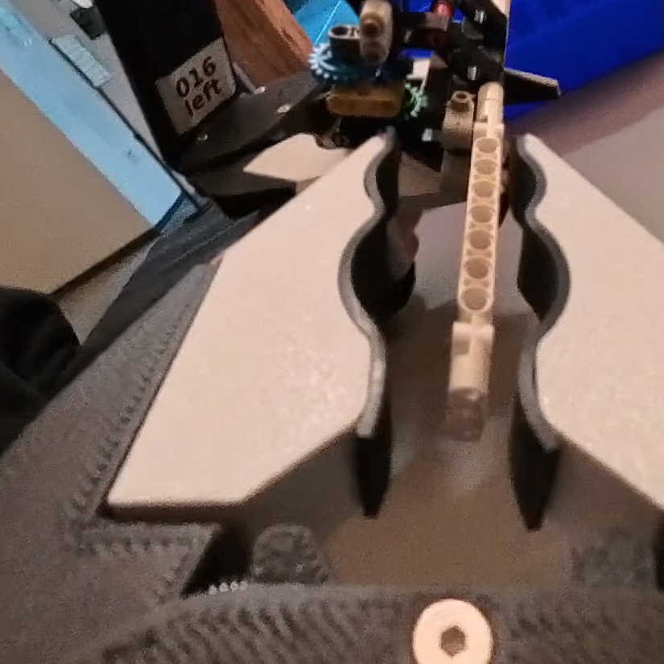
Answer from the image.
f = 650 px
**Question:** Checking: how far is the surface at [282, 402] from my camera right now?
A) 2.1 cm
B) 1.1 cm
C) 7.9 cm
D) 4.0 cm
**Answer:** C

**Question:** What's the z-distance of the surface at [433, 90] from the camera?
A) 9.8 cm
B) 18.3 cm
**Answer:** B

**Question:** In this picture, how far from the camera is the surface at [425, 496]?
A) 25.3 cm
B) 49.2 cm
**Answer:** A

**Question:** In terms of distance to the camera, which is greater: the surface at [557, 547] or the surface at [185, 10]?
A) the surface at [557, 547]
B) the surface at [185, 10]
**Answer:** B

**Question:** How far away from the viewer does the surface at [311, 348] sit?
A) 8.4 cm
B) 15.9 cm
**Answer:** A

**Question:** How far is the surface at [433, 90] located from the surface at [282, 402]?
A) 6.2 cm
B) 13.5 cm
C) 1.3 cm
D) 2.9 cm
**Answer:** B

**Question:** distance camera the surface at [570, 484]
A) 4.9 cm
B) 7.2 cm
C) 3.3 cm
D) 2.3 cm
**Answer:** B

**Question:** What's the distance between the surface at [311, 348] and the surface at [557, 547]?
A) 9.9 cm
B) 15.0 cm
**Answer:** B

